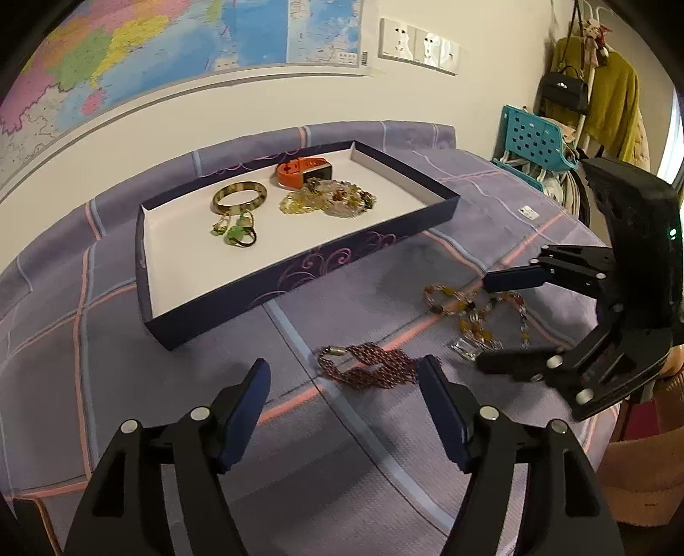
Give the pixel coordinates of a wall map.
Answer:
[128, 51]

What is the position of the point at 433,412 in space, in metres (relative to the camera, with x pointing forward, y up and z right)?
(0.095, -0.048, 0.037)

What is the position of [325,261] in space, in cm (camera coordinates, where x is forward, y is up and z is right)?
(18.6, 2.4, -1.3)

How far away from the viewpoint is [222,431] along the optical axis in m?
0.068

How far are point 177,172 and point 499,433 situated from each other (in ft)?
1.323

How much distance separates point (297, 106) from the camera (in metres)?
0.330

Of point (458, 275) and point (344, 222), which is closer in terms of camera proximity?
point (458, 275)

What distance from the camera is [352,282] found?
195 mm

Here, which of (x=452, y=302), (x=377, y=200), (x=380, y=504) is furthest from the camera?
(x=377, y=200)

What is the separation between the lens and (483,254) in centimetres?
23.0

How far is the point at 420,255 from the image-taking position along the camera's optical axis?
22.2 centimetres

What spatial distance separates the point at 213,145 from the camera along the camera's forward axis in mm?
297

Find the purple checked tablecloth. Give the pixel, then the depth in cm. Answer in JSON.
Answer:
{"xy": [128, 355], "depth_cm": 13.7}

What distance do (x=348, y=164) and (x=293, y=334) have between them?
279mm

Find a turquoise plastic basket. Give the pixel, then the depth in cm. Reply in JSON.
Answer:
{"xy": [535, 137], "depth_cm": 56.7}

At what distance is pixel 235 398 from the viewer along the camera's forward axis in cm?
8.3

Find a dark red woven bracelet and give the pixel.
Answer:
(368, 368)

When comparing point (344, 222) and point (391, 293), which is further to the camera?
point (344, 222)

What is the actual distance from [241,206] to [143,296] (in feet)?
0.458

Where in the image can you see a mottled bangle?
(240, 198)

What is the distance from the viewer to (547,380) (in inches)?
4.12

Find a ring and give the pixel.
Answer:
(237, 231)

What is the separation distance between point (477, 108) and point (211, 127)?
2.288 feet
